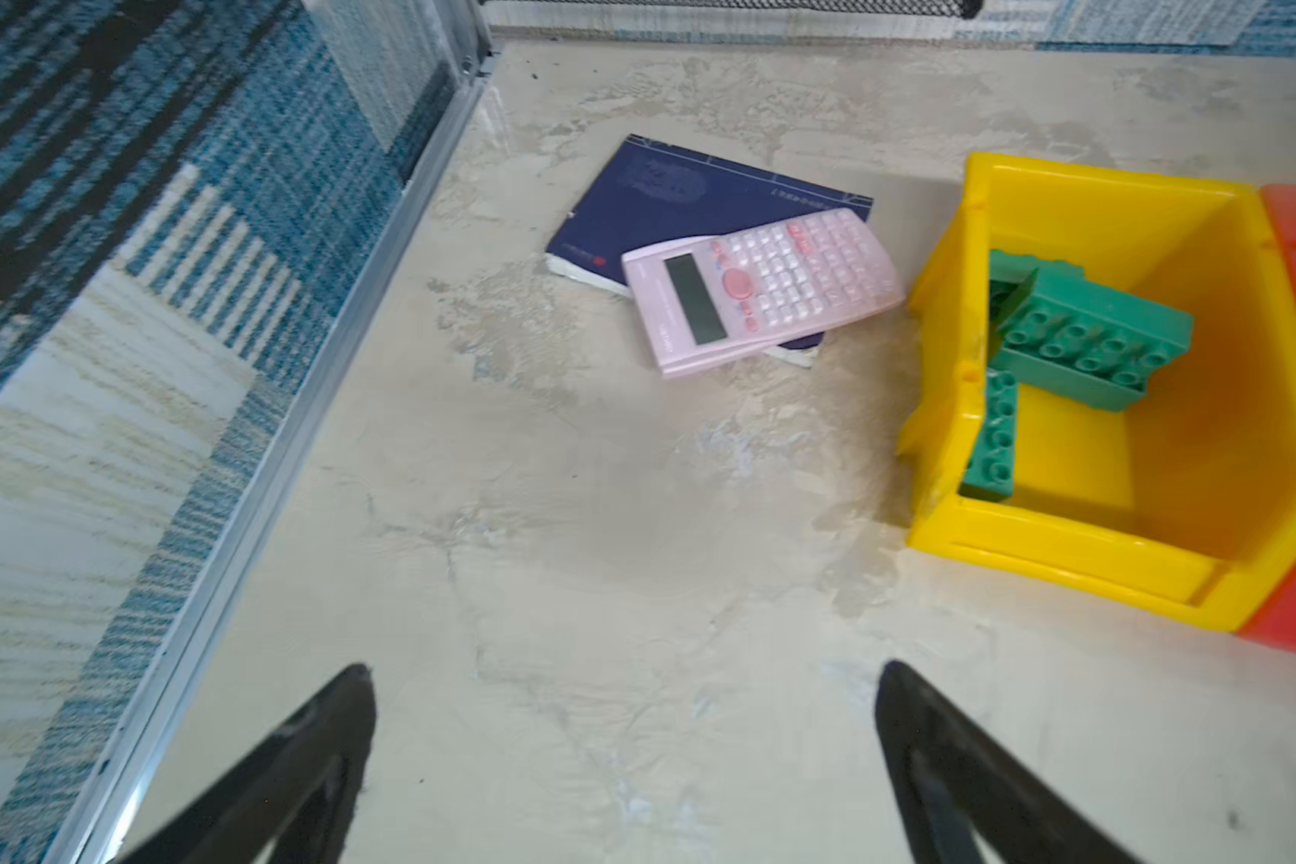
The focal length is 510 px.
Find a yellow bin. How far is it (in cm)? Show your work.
Pixel: (1170, 504)
Endpoints: (1104, 595), (1156, 175)
Span in pixels = sqrt((1156 - 1104)**2 + (595 - 175)**2) = 423 px
Actual span ~ 18.0 cm
Distance from the camera = focal length * actual span / span in pixels = 510 * 18.0 / 423 = 21.7 cm
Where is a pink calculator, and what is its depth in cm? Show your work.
Pixel: (750, 289)
Endpoints: (643, 318), (878, 242)
Span in pixels = sqrt((878 - 643)**2 + (318 - 242)**2) = 247 px
Actual span ~ 15.2 cm
Distance from the camera = focal length * actual span / span in pixels = 510 * 15.2 / 247 = 31.4 cm
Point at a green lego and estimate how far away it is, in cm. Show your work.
Pixel: (1084, 340)
Endpoints: (1070, 397), (1107, 287)
Span in pixels = sqrt((1107 - 1070)**2 + (397 - 287)**2) = 116 px
Actual span ~ 5.5 cm
Distance from the camera = focal length * actual span / span in pixels = 510 * 5.5 / 116 = 24.2 cm
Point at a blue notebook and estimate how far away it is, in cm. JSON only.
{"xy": [663, 194], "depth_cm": 36.3}
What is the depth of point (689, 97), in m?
0.42
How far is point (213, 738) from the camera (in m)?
0.25
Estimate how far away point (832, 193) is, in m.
0.35
